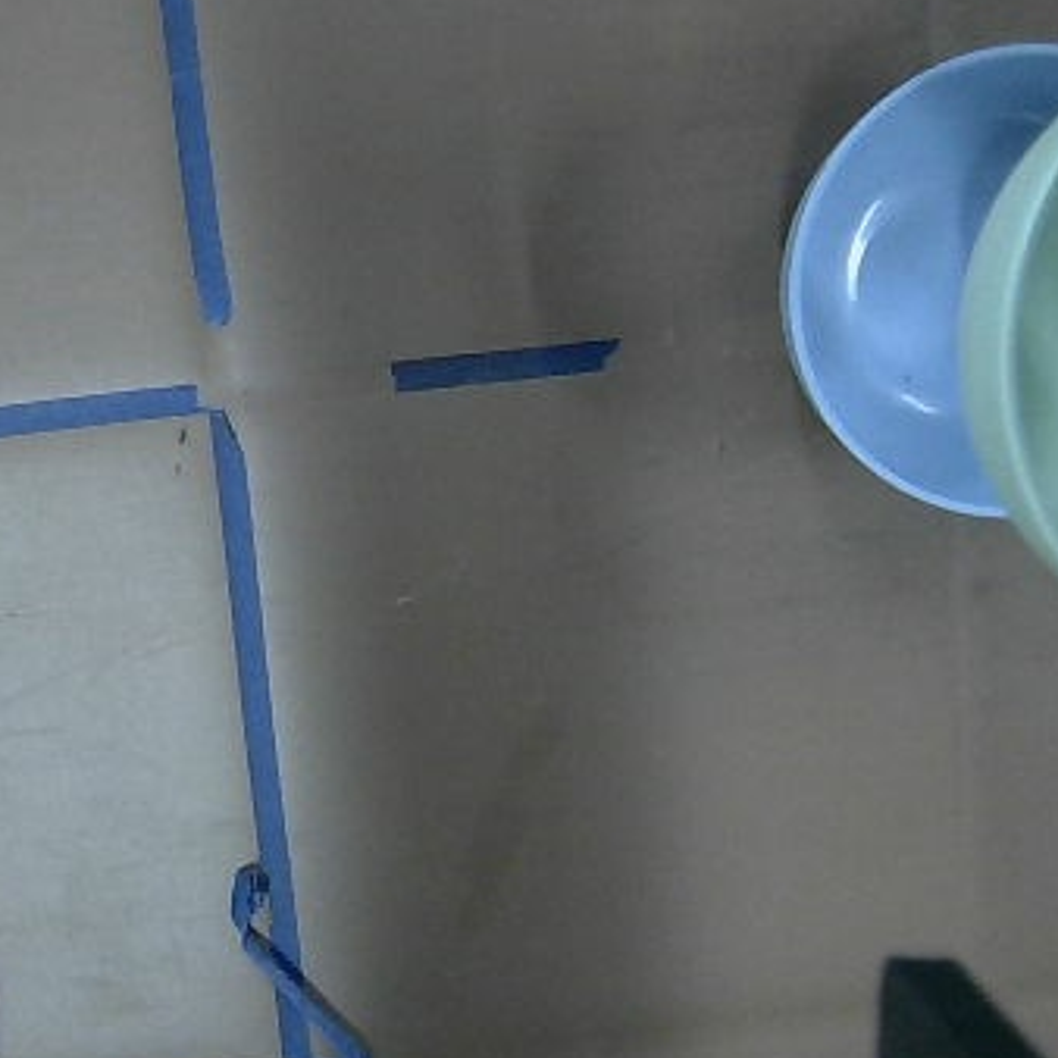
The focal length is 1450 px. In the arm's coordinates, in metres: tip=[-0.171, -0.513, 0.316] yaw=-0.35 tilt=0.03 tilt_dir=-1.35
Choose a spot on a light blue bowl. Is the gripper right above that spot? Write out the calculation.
Light blue bowl: at (890, 217)
Where the gripper would land: (354, 505)
Gap right in the image ≈ 0.170 m
Gap up in the image ≈ 0.092 m
Image right, in the arm's axes = (cos(yaw), sin(yaw)) = (cos(-0.35), sin(-0.35)) = (0.939, -0.343)
Image up, in the arm's axes = (-sin(yaw), cos(yaw)) = (0.343, 0.939)
Move = gap right × image right + gap up × image up = 0.170 × (0.939, -0.343) + 0.092 × (0.343, 0.939) = (0.191, 0.028) m
Goal = tip + move = (-0.171, -0.513) + (0.191, 0.028) = (0.020, -0.485) m
Length of the move = √(0.191² + 0.028²) = 0.193 m
Lined up (within 0.02 m)? 0.193 ≥ 0.02, so no
